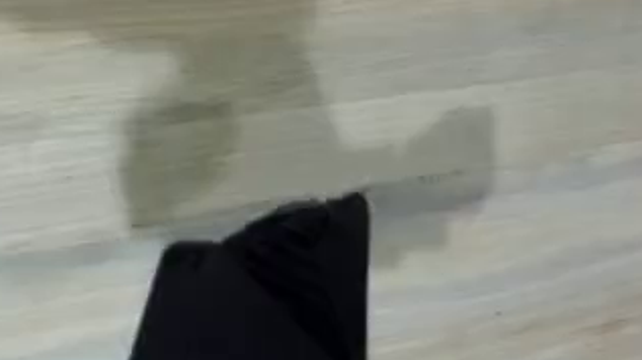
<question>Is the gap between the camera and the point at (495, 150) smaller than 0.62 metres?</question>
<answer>yes</answer>
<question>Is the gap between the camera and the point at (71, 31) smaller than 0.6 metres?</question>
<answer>yes</answer>
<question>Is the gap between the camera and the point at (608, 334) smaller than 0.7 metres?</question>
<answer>yes</answer>
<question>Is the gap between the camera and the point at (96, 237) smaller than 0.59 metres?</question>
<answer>yes</answer>
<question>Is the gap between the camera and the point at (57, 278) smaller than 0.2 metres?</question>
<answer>no</answer>
